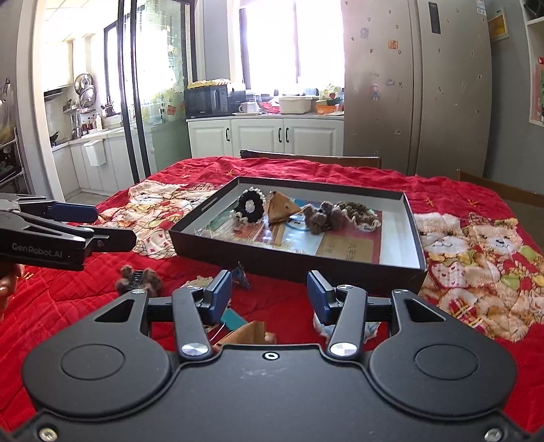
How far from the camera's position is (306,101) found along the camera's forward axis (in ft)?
5.960

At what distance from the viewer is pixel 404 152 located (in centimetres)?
125.1

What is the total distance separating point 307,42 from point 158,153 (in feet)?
5.373

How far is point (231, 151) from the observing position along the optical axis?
2055mm

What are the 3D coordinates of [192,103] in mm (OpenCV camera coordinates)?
(-689, -972, 2009)

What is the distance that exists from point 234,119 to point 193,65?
863mm

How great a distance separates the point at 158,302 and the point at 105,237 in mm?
107

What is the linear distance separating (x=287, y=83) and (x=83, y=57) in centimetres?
328.0

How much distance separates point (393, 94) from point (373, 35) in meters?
0.352

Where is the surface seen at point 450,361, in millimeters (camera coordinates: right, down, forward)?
(44, 36, 42)

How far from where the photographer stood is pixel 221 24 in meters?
1.893

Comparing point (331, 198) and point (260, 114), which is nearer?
point (331, 198)

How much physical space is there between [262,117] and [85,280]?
1.773m

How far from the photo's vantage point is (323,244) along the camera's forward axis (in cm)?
33.6

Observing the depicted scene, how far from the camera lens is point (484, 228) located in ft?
1.083

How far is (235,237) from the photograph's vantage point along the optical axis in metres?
0.363

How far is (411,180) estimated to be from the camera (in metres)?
0.549

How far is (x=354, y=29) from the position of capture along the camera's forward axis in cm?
104.1

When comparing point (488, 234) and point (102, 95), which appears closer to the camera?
point (488, 234)

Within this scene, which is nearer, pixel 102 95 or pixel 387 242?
pixel 387 242

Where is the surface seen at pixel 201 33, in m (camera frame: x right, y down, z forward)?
(-0.686, -1.782, 1.969)

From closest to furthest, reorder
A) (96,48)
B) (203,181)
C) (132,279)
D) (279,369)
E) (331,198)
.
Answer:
(279,369) → (132,279) → (331,198) → (203,181) → (96,48)

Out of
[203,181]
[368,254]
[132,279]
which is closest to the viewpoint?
[132,279]
